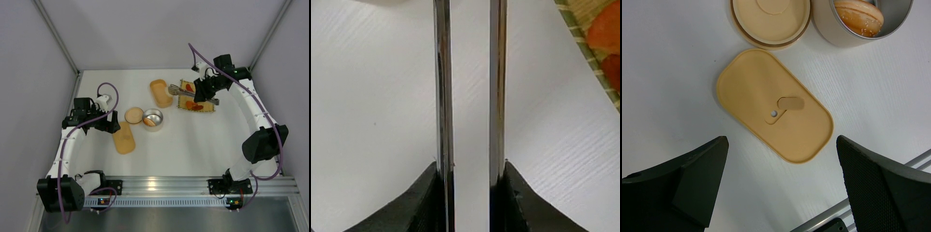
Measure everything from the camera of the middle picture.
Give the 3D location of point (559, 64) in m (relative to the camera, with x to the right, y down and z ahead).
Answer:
(0.087, -0.048, 0.336)

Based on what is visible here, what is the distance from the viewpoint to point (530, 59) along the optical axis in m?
0.343

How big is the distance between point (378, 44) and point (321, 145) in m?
0.136

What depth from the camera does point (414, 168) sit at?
0.393 m

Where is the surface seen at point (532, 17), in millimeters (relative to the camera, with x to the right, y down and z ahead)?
(63, -91, 336)

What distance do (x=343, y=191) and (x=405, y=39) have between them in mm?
189

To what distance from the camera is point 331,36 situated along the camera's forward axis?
1.294 feet

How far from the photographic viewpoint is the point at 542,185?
1.178ft

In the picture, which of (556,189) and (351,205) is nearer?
(556,189)

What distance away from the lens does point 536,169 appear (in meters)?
0.358

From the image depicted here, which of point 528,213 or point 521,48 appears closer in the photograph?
point 528,213

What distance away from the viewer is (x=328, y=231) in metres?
0.438

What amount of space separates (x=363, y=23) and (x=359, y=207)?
0.204m

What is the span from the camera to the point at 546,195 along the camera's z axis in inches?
14.15

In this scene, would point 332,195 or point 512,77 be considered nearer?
point 512,77

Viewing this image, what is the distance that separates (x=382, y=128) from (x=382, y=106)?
0.076 ft

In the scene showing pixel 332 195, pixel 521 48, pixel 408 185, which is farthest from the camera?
pixel 332 195

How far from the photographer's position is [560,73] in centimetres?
33.8

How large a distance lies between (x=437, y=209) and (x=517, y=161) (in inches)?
10.13

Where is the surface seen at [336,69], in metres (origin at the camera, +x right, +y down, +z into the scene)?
(-0.139, -0.050, 0.399)

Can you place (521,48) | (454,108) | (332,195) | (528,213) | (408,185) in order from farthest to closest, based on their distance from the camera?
(332,195) > (408,185) > (454,108) > (521,48) > (528,213)

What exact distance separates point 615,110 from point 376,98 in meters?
0.241

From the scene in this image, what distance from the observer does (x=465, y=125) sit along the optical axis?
0.370m
